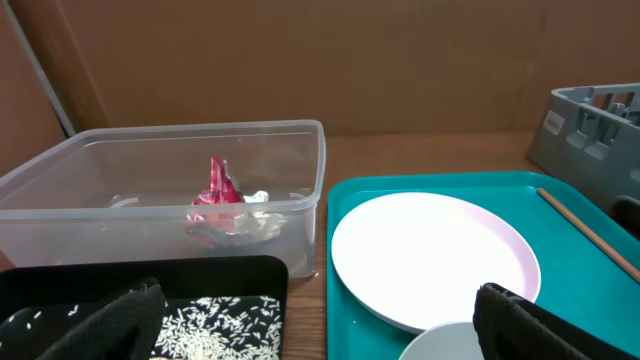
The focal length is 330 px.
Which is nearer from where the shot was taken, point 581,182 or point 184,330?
point 184,330

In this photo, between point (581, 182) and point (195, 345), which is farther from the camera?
point (581, 182)

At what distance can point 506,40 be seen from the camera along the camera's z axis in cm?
51.9

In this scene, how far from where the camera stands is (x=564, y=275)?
11.79 inches

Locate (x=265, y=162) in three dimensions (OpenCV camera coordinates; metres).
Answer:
(-0.074, -0.025, 0.433)

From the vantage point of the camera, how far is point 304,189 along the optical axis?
0.448 m

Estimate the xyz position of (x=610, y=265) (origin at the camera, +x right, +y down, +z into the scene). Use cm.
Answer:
(27.7, 8.1, 30.8)

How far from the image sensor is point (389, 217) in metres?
0.371

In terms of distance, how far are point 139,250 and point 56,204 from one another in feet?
0.551

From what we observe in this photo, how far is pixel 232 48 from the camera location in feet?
1.827

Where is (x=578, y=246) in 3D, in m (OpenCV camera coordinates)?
(0.266, 0.067, 0.332)

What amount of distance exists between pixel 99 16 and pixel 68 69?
0.459ft

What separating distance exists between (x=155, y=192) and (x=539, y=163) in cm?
55.9

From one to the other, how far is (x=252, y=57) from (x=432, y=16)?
0.991 feet

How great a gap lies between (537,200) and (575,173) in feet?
0.222

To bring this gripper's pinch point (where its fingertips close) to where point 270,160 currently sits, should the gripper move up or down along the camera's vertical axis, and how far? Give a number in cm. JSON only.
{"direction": "up", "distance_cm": 6.1}

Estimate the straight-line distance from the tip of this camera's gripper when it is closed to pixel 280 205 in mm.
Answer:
166

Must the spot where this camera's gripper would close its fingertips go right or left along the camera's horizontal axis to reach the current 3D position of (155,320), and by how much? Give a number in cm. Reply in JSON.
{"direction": "left", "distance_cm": 4.6}

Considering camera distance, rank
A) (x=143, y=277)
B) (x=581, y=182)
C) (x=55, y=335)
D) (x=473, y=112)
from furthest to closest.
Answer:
(x=473, y=112) > (x=581, y=182) > (x=143, y=277) > (x=55, y=335)

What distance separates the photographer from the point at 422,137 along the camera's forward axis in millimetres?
590

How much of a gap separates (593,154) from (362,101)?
341 mm

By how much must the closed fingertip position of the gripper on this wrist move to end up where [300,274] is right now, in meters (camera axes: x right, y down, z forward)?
(-0.019, 0.055, 0.215)

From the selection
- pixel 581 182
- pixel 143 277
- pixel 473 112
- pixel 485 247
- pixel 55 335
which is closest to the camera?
pixel 55 335

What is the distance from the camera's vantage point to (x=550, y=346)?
0.066 metres

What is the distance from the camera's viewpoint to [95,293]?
290 mm

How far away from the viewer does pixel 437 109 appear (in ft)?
1.919

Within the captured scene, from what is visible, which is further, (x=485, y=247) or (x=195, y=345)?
(x=485, y=247)
